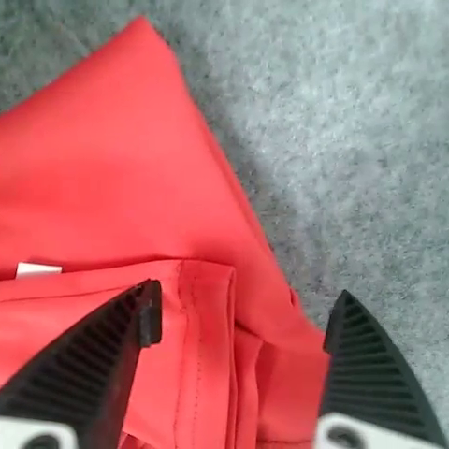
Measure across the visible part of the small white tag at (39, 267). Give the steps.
Actual span ~ 1.3 cm
Edges: (17, 270), (58, 265)
Span in the image = sqrt((58 - 17)**2 + (270 - 265)**2) = 41 px
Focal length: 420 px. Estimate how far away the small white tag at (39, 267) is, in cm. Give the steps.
Distance from the camera = focal length * actual span / span in the image = 420 * 1.3 / 41 = 13.3 cm
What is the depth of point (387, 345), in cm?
9.9
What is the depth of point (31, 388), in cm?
8.3
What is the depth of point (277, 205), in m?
0.158
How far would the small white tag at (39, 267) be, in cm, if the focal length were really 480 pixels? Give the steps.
Distance from the camera = focal length * actual span / span in the image = 480 * 1.3 / 41 = 15.2 cm
